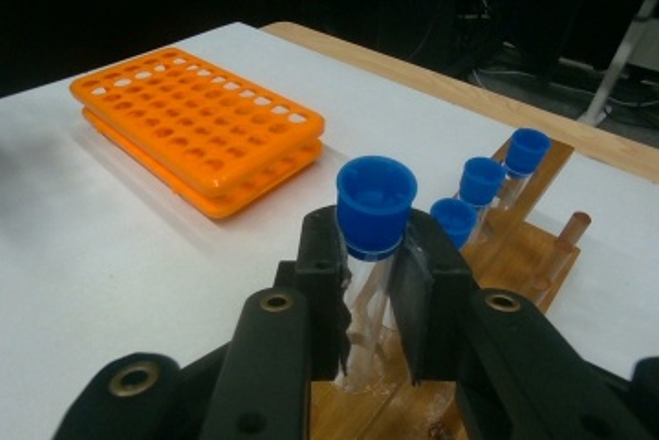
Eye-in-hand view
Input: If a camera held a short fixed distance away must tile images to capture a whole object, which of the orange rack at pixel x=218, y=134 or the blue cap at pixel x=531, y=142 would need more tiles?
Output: the orange rack
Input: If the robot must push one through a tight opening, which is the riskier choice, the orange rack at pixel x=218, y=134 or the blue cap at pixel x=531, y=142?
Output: the orange rack
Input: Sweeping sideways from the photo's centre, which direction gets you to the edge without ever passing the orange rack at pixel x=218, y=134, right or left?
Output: right
